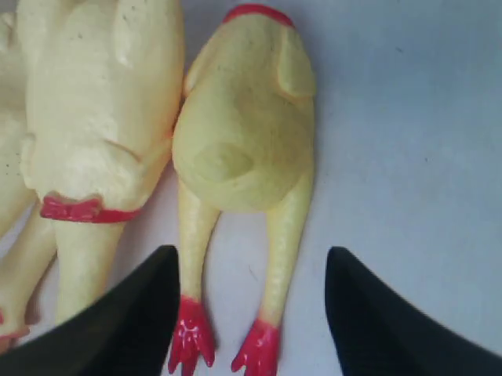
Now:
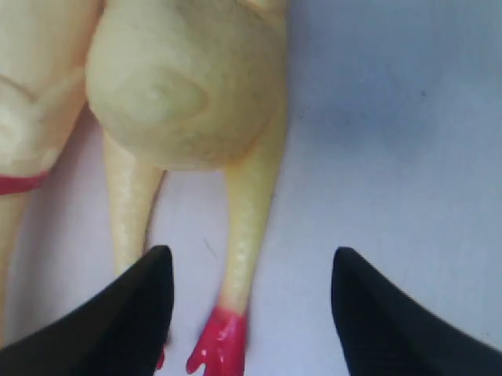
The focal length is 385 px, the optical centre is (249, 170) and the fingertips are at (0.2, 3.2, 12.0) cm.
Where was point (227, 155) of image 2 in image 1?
[267, 201]
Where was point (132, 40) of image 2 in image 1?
[205, 123]
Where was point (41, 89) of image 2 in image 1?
[144, 154]
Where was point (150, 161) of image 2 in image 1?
[211, 204]
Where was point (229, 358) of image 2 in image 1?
[265, 362]
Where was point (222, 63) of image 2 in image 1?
[264, 139]
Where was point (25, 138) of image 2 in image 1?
[132, 185]
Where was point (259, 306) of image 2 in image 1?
[290, 323]
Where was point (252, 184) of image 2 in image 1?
[285, 224]
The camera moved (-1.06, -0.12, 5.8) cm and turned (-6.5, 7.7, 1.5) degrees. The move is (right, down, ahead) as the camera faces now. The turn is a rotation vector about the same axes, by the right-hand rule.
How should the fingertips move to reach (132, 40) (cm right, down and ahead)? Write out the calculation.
In image 1: (205, 123)
Lens distortion: small
Without the rotation = (205, 123) rotated by (6.5, -7.7, -1.5) degrees = (148, 78)
Disparity in y = 78 - 40 = 38 px
Pixels from centre = 78 - 170 = -92 px
Depth = (focal length × move down - pixels from centre × move ahead) / disparity = (385 × (-0.12) - (-92) × 5.8) / 38 = (-46.2 - (-533.6)) / 38 = 487.4 / 38 = 12.8 cm
Right of the camera = (x - centre x) × depth / focal length = (132 - 249) × 12.8 / 385 = -3.9 cm
Down from the camera = (y - centre y) × depth / focal length = (40 - 170) × 12.8 / 385 = -4.3 cm
Offset = (right, down, depth) - fingertips = (-3.9, -4.3, 12.8) - (0.2, 3.2, 12.0) = (-4.1, -7.5, 0.8) cm
Between the fingers? no
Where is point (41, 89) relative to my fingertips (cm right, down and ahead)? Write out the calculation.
In image 1: (144, 154)
Lens distortion: small
Without the rotation = (144, 154) rotated by (6.5, -7.7, -1.5) degrees = (83, 112)
Disparity in x = 83 - 41 = 42 px
Pixels from centre = 83 - 249 = -166 px
Depth = (focal length × move right - pixels from centre × move ahead) / disparity = (385 × (-1.06) - (-166) × 5.8) / 42 = (-408.1 - (-962.8)) / 42 = 554.7 / 42 = 13.2 cm
Right of the camera = (x - centre x) × depth / focal length = (41 - 249) × 13.2 / 385 = -7.1 cm
Down from the camera = (y - centre y) × depth / focal length = (89 - 170) × 13.2 / 385 = -2.8 cm
Offset = (right, down, depth) - fingertips = (-7.1, -2.8, 13.2) - (0.2, 3.2, 12.0) = (-7.3, -6.0, 1.2) cm
Between the fingers? no
